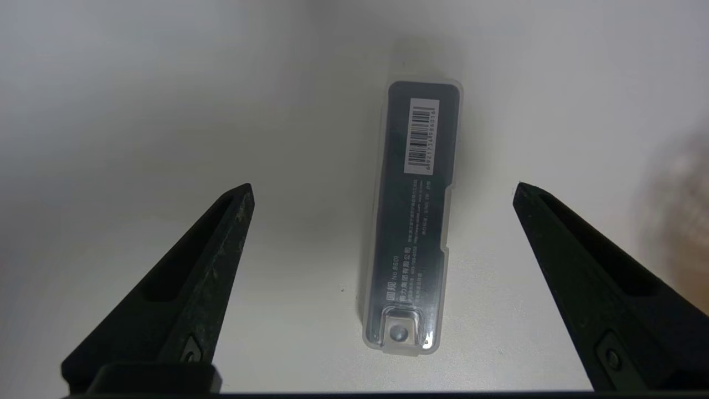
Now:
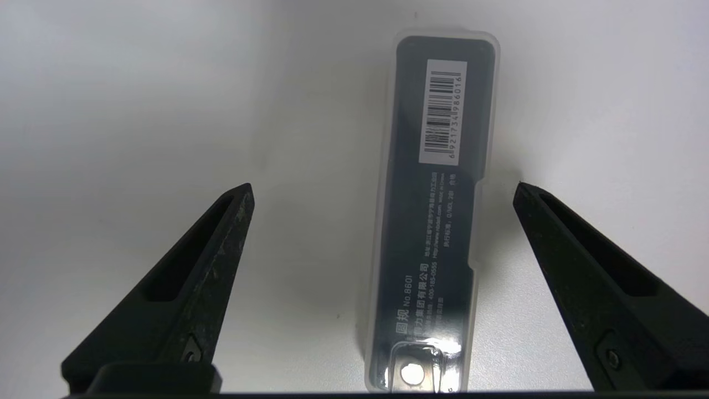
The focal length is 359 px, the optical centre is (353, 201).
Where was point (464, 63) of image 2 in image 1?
[437, 101]
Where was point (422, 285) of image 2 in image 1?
[406, 263]
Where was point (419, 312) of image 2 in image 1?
[403, 284]
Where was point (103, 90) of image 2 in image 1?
[166, 116]
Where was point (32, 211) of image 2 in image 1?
[107, 208]
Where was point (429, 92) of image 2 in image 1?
[411, 121]
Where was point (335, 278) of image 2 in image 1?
[340, 261]
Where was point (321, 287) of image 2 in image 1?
[330, 268]
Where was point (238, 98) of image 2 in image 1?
[269, 123]
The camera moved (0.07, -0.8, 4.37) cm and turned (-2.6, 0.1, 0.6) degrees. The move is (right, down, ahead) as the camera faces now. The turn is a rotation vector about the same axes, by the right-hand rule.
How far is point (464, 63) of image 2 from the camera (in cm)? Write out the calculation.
In image 1: (437, 101)
Lens distortion: small
With the camera's turn undone = (437, 101) rotated by (2.6, -0.1, -0.6) degrees = (436, 82)
Parallax in x = 436 − 464 = -28 px
Pixels from centre = 436 − 353 = 83 px
Depth = (focal length × move right − pixels from centre × move ahead) / parallax = (359 × 0.07 − 83 × 4.37) / (-28) = (25.13 − 362.71) / (-28) = -337.58 / (-28) = 12.1 cm
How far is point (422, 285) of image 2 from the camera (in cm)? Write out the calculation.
In image 1: (406, 263)
Lens distortion: small
With the camera's turn undone = (406, 263) rotated by (2.6, -0.1, -0.6) degrees = (406, 246)
Parallax in y = 246 − 285 = -39 px
Pixels from centre = 246 − 201 = 45 px
Depth = (focal length × move down − pixels from centre × move ahead) / parallax = (359 × (-0.8) − 45 × 4.37) / (-39) = (-287.2 − 196.65) / (-39) = -483.85 / (-39) = 12.4 cm
